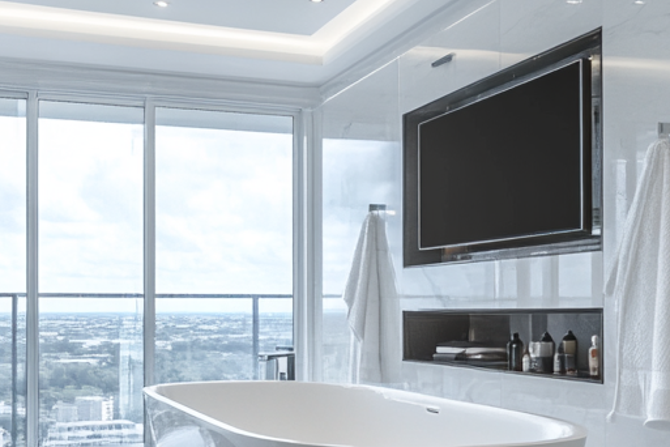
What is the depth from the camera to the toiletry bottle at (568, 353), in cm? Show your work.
Opposite edges: (569, 330), (567, 374)
True size across the view: about 17.4 cm
Size in the image = sqrt((569 - 567)^2 + (374 - 330)^2) = 44 px
Focal length: about 950 px
Depth = focal length * true size / size in the image = 950 * 17.4 / 44 = 375.7 cm
